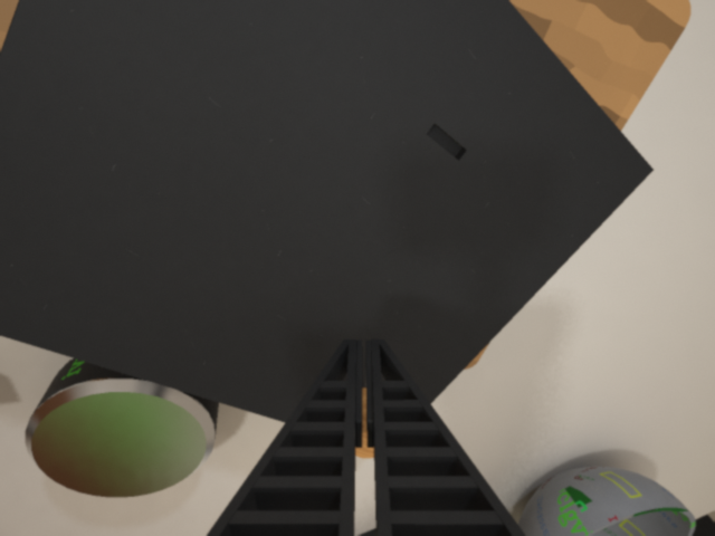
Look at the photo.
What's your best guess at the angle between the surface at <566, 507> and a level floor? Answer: ~74°.
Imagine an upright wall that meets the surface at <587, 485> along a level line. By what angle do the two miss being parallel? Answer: ~28°.
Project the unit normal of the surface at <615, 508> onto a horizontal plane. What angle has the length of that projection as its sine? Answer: ~88°.
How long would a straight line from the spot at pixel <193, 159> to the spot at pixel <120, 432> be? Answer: ~0.14 meters.
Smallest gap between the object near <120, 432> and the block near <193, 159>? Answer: ~0.01 meters.
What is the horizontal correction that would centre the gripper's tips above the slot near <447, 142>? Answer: ~0.06 meters.
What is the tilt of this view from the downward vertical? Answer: ~32°.
